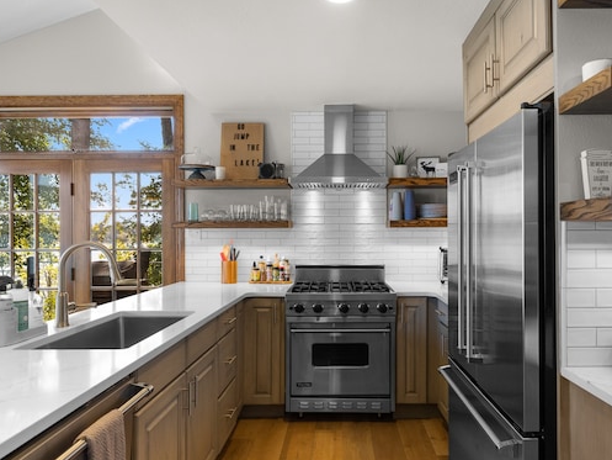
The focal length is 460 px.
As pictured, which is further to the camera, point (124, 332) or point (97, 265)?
point (97, 265)

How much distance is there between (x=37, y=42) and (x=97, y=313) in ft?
10.5

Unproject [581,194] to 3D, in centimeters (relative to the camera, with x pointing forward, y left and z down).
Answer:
(152, -94, -12)

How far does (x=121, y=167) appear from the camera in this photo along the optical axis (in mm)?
4418

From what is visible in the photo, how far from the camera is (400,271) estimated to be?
4.22 m

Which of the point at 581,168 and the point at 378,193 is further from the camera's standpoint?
the point at 378,193

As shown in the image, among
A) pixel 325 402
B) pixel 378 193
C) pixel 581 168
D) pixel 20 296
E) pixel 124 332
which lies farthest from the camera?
pixel 378 193

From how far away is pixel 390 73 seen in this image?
129 inches

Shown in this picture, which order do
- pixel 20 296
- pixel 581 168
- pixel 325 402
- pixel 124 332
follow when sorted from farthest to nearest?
pixel 325 402 → pixel 124 332 → pixel 20 296 → pixel 581 168

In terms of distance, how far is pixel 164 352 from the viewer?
191 centimetres

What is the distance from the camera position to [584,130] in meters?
1.53

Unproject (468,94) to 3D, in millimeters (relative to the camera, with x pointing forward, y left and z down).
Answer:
(2629, -945, -786)

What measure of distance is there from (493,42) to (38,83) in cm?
406

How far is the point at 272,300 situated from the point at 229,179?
122 centimetres

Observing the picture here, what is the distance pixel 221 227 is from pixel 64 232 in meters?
1.54

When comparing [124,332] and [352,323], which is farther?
[352,323]

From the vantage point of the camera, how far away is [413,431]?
3.26m

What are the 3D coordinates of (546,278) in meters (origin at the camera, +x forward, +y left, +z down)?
(1.60, -0.86, 0.17)

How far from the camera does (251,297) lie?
360cm

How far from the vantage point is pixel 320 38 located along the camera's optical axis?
272cm

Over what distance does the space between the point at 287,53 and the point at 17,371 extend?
2272 mm

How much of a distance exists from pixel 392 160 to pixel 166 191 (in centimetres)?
212

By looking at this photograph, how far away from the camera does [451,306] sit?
8.26 feet
